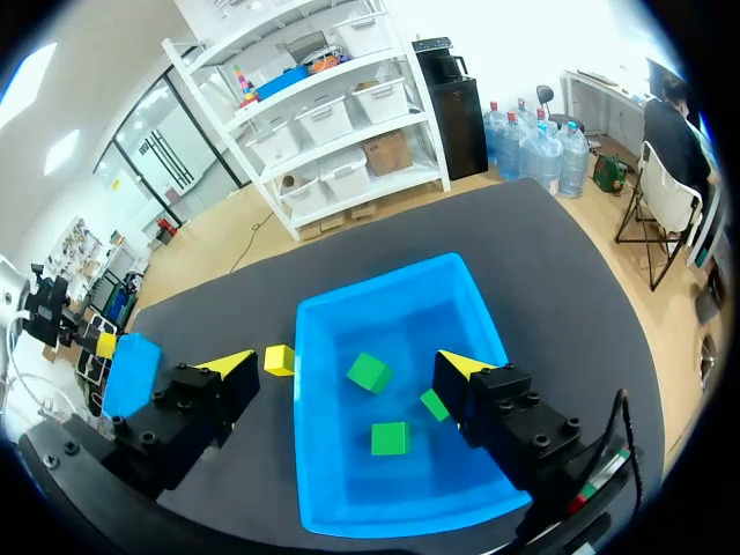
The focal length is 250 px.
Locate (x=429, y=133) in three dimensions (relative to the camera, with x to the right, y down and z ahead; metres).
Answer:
(0.461, -0.845, 1.299)

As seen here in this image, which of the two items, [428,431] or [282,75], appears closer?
[428,431]

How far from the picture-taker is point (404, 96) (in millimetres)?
1057

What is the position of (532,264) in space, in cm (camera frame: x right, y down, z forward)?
(21.6, -0.7, 24.2)

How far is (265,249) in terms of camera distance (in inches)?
74.10

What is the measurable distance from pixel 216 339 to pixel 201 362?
55mm

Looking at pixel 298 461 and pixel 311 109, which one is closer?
pixel 298 461

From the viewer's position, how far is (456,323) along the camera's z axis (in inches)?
9.42

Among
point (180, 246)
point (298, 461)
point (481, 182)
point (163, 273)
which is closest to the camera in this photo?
point (298, 461)

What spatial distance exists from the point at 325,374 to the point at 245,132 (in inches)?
106.05

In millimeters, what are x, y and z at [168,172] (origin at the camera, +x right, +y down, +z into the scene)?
(-3038, -1577, 2880)

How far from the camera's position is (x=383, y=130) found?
47.00 inches

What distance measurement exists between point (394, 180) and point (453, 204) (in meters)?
1.244

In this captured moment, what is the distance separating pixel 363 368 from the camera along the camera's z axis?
219 millimetres

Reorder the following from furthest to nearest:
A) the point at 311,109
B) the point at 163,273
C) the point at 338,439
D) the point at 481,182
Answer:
1. the point at 163,273
2. the point at 481,182
3. the point at 311,109
4. the point at 338,439

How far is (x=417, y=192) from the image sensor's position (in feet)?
5.215

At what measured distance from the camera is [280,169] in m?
1.319

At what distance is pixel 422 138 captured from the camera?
1497mm

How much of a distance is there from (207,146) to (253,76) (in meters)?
2.137

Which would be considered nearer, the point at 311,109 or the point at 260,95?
the point at 260,95

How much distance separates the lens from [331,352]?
0.885 ft

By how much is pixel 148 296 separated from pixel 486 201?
3.869 m

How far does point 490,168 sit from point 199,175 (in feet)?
12.558
